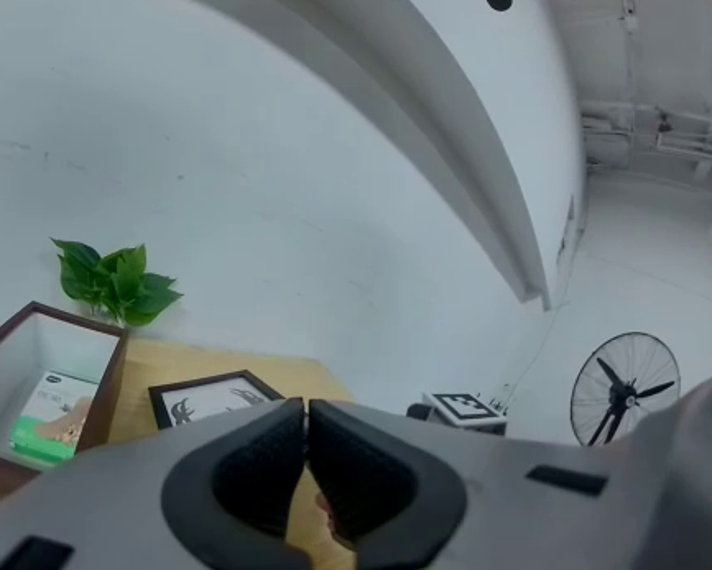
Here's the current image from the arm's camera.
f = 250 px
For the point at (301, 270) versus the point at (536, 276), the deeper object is the point at (536, 276).
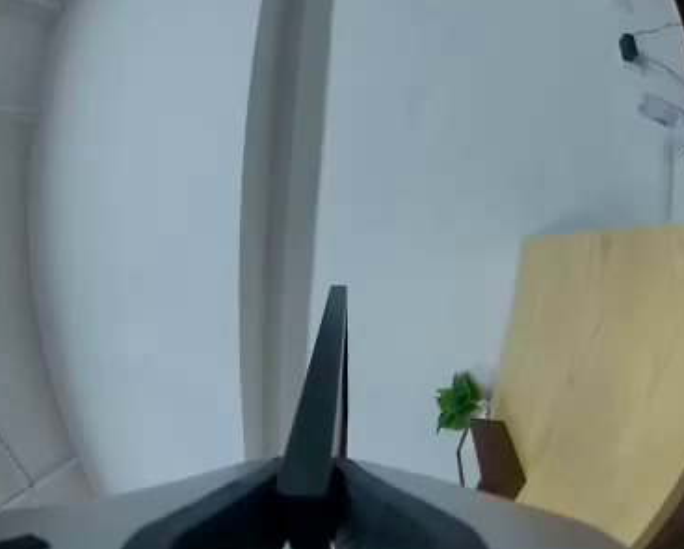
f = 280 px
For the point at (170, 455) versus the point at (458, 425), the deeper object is the point at (170, 455).
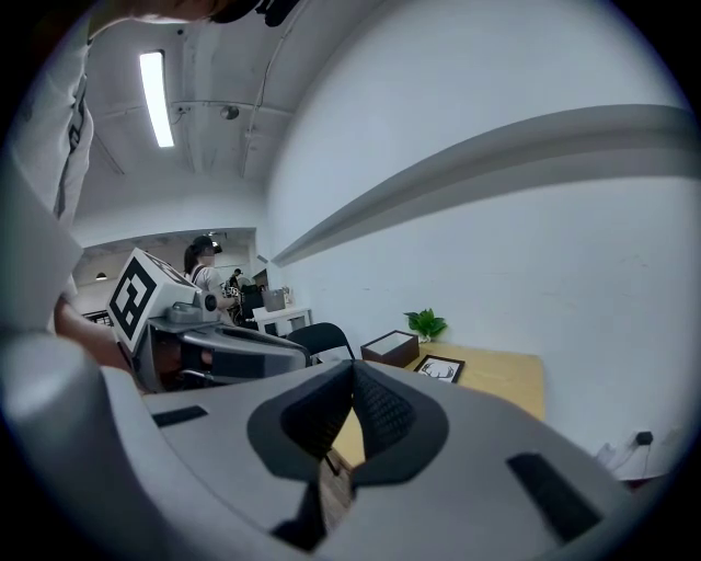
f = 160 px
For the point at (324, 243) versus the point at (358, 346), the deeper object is the point at (324, 243).
